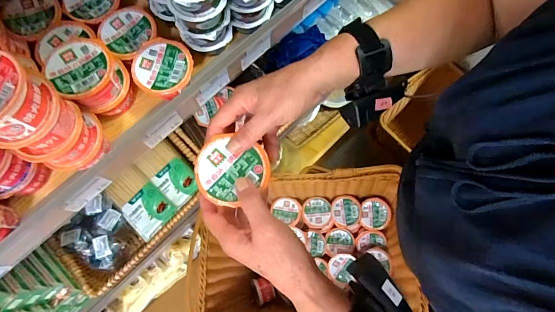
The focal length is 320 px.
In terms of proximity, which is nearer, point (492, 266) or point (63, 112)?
point (492, 266)

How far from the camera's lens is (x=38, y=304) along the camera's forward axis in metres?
0.588

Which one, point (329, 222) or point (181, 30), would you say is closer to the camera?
point (181, 30)

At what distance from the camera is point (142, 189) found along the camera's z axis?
71.3cm

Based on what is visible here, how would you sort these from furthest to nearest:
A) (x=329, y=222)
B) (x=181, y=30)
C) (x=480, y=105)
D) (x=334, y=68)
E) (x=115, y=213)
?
(x=329, y=222)
(x=115, y=213)
(x=181, y=30)
(x=334, y=68)
(x=480, y=105)

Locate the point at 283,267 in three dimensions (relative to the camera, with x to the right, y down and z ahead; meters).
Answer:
(0.006, 0.100, 0.292)

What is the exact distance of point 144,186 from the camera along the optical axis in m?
0.722

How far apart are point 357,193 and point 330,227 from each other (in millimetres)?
113

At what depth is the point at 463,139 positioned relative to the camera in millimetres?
248

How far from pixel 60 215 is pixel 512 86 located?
497mm

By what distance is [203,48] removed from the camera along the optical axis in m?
0.437

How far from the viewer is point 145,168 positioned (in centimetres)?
72.8

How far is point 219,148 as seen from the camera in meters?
0.340

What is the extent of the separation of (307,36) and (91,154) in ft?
1.937

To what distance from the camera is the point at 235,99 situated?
33.0 centimetres

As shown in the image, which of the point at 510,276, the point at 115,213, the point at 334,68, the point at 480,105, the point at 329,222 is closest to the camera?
the point at 510,276

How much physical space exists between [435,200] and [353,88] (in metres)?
0.140

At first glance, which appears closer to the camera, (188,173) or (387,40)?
(387,40)

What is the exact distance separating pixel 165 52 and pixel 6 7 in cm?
22.7

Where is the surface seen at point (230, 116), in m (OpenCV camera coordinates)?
(-0.049, -0.041, 0.336)

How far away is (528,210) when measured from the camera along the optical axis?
7.64 inches

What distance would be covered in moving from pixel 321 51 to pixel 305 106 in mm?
58

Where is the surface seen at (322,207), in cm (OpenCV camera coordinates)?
(11.3, 13.0, 81.7)
